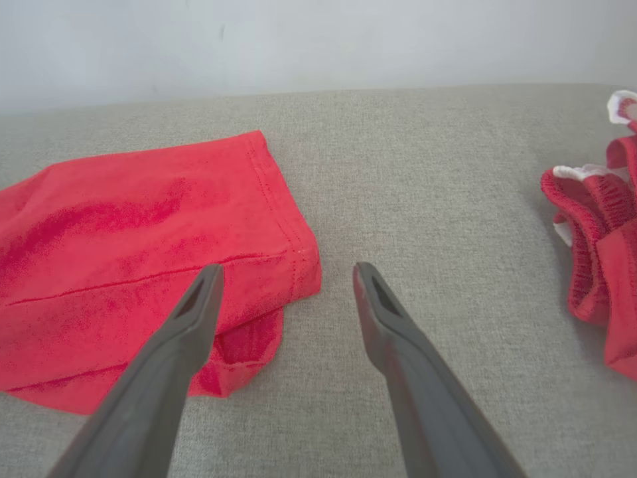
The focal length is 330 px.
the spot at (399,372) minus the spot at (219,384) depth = -3.0 inches.
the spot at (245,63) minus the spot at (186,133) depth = 6.0 inches.
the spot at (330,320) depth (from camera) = 7.0 inches.
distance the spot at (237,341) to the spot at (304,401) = 1.8 inches.
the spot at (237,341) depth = 6.5 inches.
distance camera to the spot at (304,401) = 6.1 inches.
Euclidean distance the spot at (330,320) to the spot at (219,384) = 2.6 inches.
